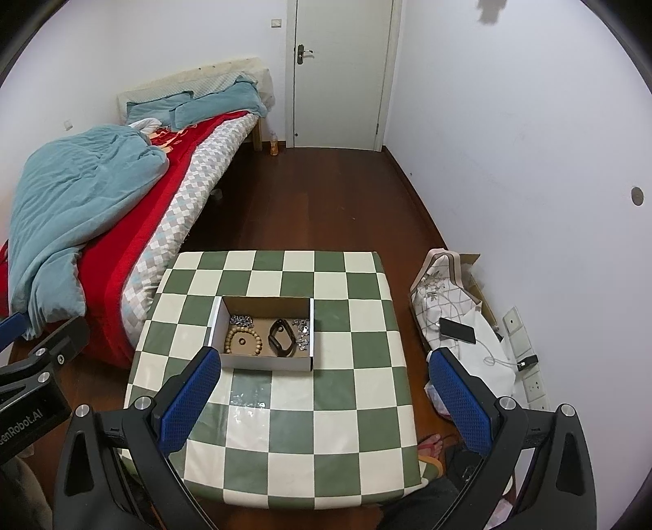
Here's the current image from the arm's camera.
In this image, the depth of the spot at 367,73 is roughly 63.3 inches.
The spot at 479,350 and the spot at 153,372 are 36.3 inches apart.
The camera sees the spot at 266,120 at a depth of 75.8 inches.
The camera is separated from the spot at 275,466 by 12.5 inches.
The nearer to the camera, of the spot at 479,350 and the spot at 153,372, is the spot at 153,372.
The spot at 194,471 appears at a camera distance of 11.2 inches.
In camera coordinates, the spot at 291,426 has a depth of 14.5 inches.
